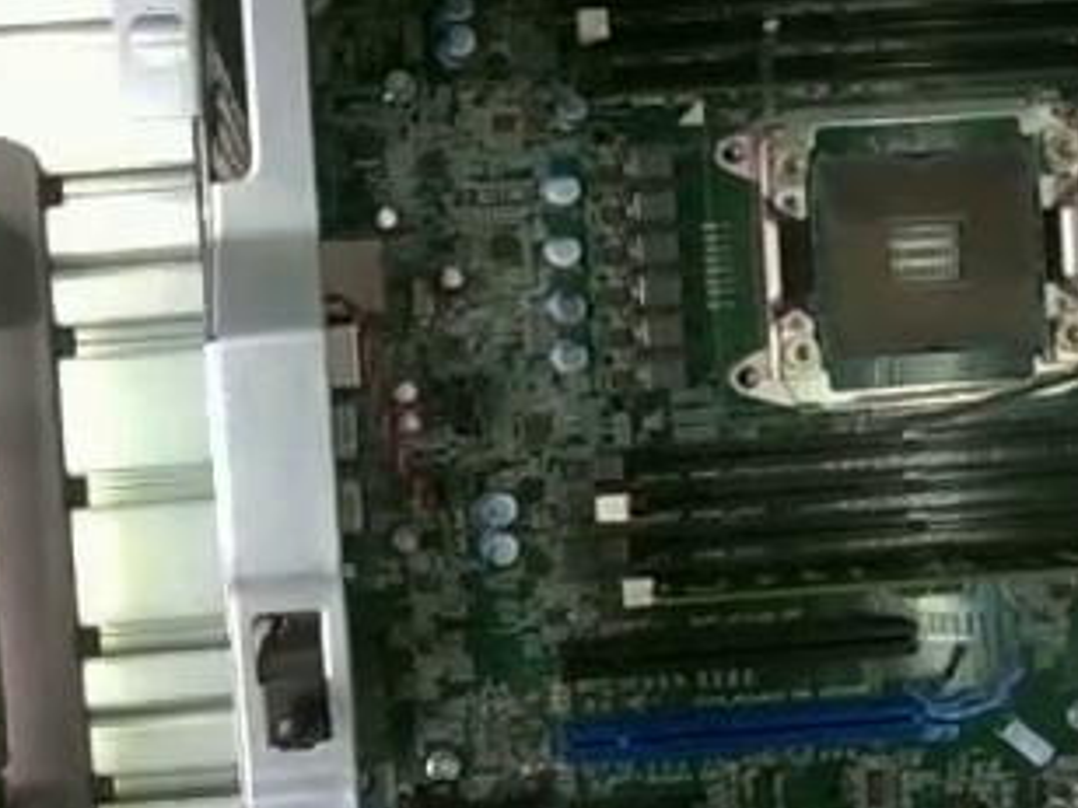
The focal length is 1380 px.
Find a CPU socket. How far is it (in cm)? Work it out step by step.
Position in the image: (915, 222)
Edge pixels: (762, 260), (1073, 245)
Span in pixels = √((1073 - 762)² + (260 - 245)²) = 311 px
Real span ≈ 7.8 cm
Distance from the camera = focal length × real span / span in pixels = 1380 × 7.8 / 311 = 34.6 cm
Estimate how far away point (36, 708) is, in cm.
35.9
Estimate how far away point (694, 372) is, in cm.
34.5
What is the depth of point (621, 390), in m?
0.345
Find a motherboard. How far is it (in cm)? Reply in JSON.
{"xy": [908, 337], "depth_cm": 34.5}
